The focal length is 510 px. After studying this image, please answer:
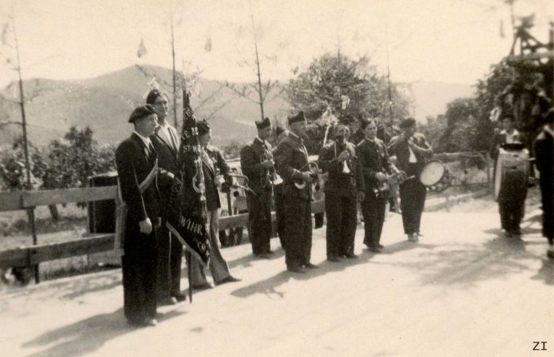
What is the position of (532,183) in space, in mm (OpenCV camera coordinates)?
(3197, 61, 6340)

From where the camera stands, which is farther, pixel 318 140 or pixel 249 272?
pixel 318 140

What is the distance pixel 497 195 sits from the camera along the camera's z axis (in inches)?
287

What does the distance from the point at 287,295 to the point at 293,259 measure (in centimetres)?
97

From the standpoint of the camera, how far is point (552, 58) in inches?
133

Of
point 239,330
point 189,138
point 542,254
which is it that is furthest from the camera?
point 542,254

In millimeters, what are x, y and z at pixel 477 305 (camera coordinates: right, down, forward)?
(1752, 1114, 4438)

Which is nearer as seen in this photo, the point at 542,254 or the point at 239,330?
the point at 239,330

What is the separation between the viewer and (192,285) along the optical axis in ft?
17.6

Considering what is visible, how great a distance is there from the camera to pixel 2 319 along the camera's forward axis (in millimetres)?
4488

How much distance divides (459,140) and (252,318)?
8.48 m

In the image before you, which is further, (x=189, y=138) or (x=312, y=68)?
(x=312, y=68)

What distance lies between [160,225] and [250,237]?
2496 millimetres

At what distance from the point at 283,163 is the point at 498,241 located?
330 cm

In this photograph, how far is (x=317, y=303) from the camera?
15.6 feet

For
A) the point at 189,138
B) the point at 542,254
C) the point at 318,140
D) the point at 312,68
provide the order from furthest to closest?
1. the point at 318,140
2. the point at 312,68
3. the point at 542,254
4. the point at 189,138

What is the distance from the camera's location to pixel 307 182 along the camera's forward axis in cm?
612

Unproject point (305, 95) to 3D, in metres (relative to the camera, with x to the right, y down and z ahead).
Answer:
(0.91, -2.60, 15.87)

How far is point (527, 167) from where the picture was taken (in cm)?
626

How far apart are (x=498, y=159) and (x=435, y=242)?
1.47m

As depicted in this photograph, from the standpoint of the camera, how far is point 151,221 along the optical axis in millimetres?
4457

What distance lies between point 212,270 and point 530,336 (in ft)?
10.4

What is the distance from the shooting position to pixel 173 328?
165 inches
